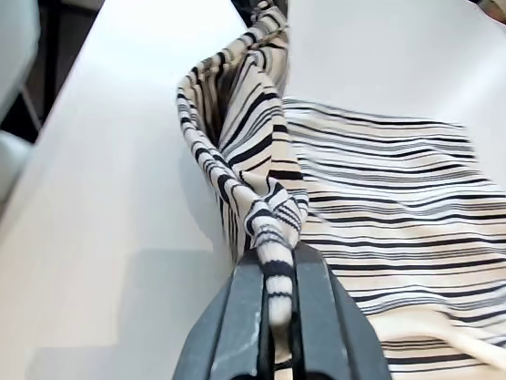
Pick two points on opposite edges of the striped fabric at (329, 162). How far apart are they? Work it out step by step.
Real size: about 23.5 cm
Edges: (248, 31), (456, 366)
Size in pixels = sqrt((456 - 248)^2 + (366 - 31)^2) = 394 px
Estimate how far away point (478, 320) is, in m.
0.189
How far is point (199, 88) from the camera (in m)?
0.150
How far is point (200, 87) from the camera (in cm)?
15.0
